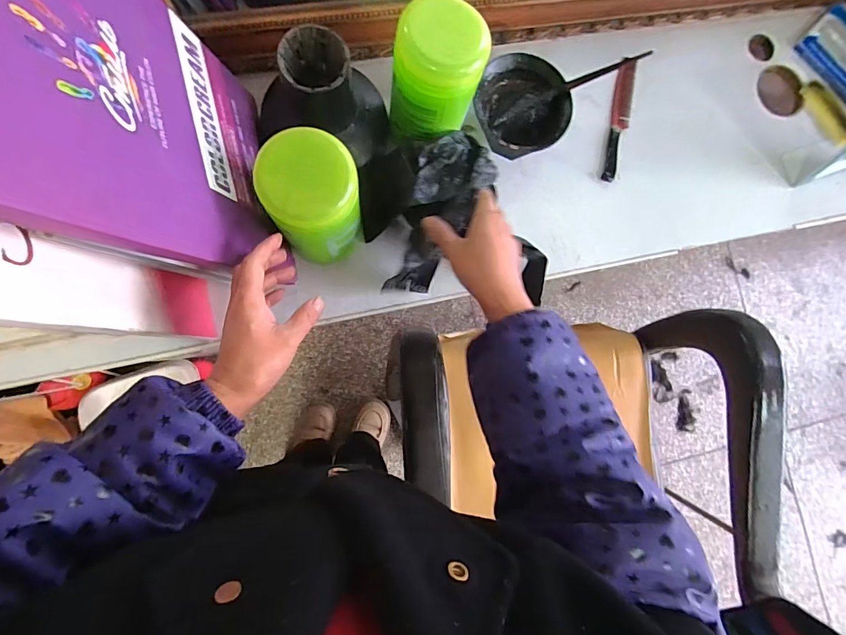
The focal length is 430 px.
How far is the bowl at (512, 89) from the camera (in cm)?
56.6
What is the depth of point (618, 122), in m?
0.60
